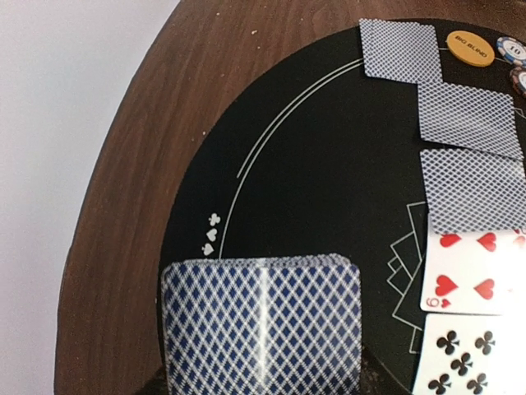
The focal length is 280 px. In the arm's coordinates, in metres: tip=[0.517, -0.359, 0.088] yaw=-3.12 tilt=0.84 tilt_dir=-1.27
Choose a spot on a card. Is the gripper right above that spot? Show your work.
Card: at (475, 188)
Going straight down, the gripper lands at: (273, 349)
Offset right in the picture ≈ 0.121 m
Offset up in the picture ≈ 0.081 m
Picture right, in the arm's axes = (cos(yaw), sin(yaw)) = (cos(-3.12), sin(-3.12)) = (-1.000, -0.022)
Picture up, in the arm's axes = (-sin(yaw), cos(yaw)) = (0.022, -1.000)
Move = offset right × picture right + offset up × picture up = 0.121 × (-1.000, -0.022) + 0.081 × (0.022, -1.000) = (-0.119, -0.084) m
Goal = tip + move = (0.517, -0.359) + (-0.119, -0.084) = (0.398, -0.443) m
Length of the move = √((-0.119)² + (-0.084)²) = 0.146 m
Lined up (within 0.02 m)? 0.146 ≥ 0.02, so no
